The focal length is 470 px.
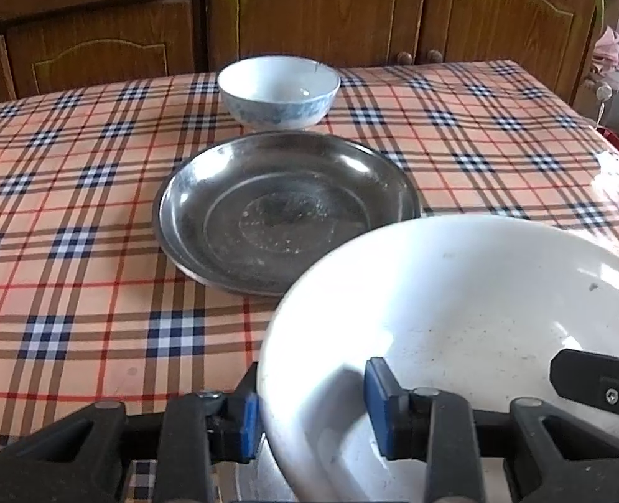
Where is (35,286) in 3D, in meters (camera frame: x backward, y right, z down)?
(-0.319, -0.217, 0.026)

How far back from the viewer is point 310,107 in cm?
43.3

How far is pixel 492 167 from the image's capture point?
47.9 cm

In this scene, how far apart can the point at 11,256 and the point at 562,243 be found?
1.308 feet

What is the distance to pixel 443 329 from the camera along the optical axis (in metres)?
0.176

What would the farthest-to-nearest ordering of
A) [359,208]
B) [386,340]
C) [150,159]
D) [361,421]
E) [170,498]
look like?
1. [150,159]
2. [359,208]
3. [386,340]
4. [361,421]
5. [170,498]

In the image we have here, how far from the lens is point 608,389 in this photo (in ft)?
0.407

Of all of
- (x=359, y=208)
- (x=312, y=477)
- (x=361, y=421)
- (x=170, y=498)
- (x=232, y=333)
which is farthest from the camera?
(x=359, y=208)

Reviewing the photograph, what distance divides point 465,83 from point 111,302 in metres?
0.595

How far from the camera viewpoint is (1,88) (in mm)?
711

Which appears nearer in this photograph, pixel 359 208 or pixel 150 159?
pixel 359 208

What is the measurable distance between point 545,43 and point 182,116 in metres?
0.703

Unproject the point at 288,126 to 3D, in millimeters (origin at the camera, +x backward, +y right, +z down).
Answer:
(-447, -21, -124)

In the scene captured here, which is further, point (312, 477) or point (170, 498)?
point (312, 477)

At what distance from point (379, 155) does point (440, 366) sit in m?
0.274

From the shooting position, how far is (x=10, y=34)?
2.147 feet

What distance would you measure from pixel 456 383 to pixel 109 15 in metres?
0.796

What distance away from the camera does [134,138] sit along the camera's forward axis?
0.487 metres

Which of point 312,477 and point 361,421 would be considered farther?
point 361,421

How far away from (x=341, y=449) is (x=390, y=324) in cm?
5.3

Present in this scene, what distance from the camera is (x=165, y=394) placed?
0.264 metres

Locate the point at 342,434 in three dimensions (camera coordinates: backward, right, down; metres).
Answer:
(-0.143, 0.011, 0.060)

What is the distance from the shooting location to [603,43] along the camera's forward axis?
2.930 ft
